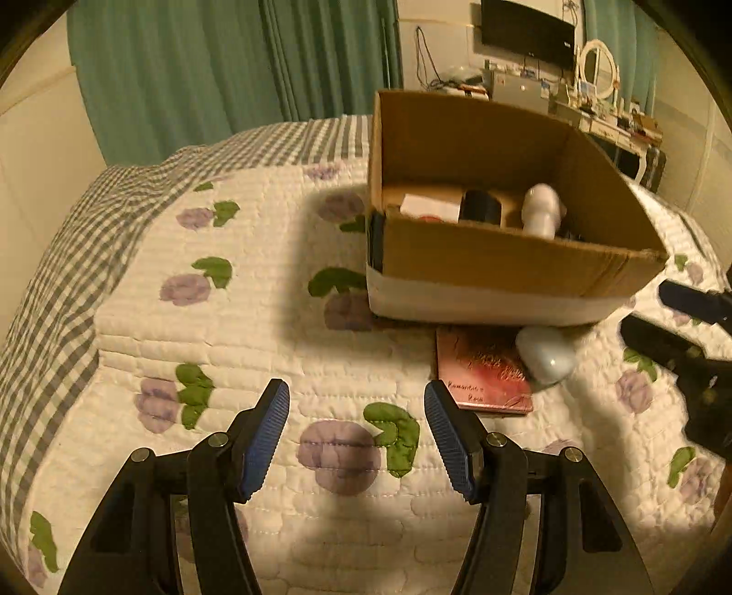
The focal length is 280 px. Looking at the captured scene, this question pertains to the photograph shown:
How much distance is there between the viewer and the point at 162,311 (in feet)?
0.608

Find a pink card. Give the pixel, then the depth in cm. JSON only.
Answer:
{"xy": [481, 371], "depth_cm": 17.2}

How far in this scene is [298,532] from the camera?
0.385ft

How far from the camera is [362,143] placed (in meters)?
0.334

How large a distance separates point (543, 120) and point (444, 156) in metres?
0.123

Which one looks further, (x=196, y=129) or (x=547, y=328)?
(x=196, y=129)

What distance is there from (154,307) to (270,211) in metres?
0.152

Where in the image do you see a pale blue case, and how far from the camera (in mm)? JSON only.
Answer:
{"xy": [547, 355], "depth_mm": 159}

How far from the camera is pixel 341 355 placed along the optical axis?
0.186 meters

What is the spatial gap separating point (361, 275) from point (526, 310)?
130 millimetres

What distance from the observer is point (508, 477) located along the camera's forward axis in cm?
5.8

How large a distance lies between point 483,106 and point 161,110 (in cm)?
122.7

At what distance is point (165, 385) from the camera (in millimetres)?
159

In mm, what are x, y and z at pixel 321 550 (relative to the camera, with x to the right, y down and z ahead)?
(-18, 128, 111)

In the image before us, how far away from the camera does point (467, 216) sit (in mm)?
238

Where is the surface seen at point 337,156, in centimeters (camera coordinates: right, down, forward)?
(-2.3, -20.0, 32.0)

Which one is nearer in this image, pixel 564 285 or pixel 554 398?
pixel 564 285

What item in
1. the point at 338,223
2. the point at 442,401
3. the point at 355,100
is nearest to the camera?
the point at 442,401

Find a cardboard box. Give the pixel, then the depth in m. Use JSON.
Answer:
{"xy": [503, 266], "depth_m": 0.126}

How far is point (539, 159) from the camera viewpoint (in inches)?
9.01

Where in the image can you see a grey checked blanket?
(69, 256)
